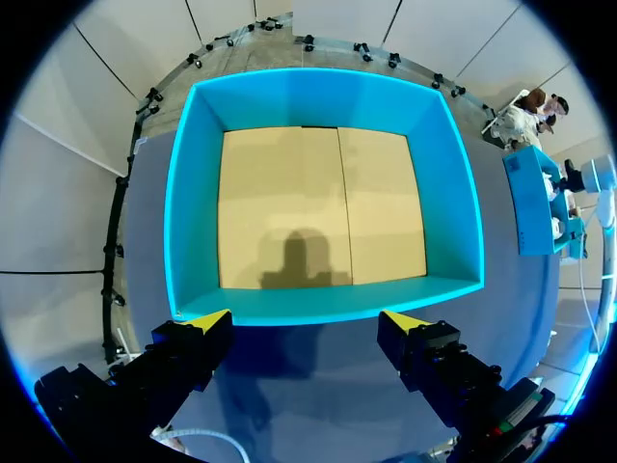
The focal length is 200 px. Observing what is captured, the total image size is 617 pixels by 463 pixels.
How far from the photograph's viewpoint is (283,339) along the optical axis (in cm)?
30.4

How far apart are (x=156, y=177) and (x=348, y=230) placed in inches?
15.05

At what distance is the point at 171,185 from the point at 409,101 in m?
0.354

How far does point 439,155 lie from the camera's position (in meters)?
0.257

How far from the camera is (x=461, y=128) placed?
50.17 inches

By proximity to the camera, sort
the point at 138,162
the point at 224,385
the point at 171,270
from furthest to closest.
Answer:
the point at 138,162 → the point at 224,385 → the point at 171,270

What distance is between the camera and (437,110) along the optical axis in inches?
8.96

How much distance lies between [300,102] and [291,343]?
1.262ft

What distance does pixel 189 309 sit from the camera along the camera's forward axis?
178 mm

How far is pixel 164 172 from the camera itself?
1.040ft

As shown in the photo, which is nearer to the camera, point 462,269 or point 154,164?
point 462,269

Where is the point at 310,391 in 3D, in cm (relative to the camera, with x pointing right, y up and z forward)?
(0.8, -28.4, 29.6)

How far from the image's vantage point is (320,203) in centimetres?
32.3

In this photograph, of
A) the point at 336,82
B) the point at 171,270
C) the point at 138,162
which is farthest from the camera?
the point at 138,162

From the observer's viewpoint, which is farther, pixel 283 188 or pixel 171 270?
pixel 283 188

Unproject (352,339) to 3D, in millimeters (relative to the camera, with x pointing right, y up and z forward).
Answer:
(77, -174, 309)

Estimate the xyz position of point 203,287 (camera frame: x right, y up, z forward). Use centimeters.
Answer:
(-13.7, -6.9, 24.2)

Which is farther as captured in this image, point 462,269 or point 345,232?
point 345,232

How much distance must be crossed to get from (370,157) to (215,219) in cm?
28.6

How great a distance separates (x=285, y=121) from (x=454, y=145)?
0.278 meters

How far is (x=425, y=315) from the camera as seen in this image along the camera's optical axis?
1.047 ft

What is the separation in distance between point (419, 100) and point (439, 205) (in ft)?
0.579

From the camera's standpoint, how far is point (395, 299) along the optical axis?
203 mm
